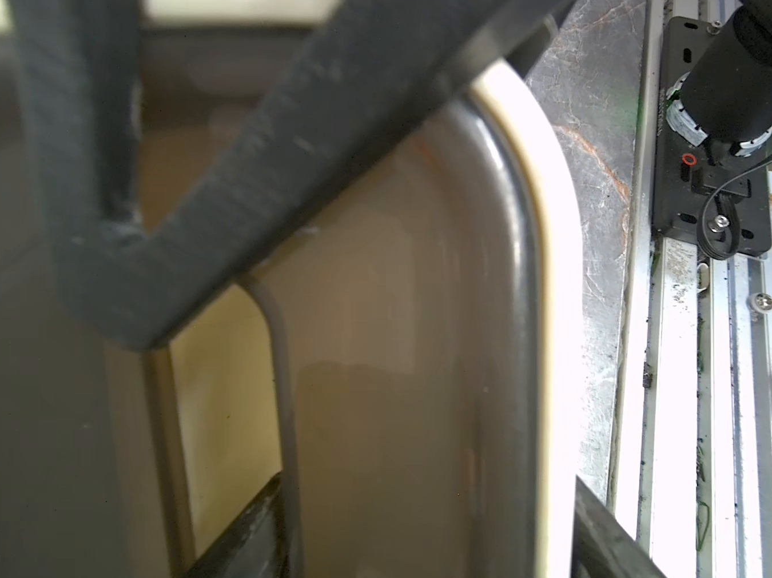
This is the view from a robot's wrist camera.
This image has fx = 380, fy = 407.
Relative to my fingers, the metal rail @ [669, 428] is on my right.
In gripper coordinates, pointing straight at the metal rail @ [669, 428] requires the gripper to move down.
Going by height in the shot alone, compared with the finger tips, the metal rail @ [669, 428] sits higher.
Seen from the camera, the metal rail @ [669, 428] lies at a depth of 21.2 cm.
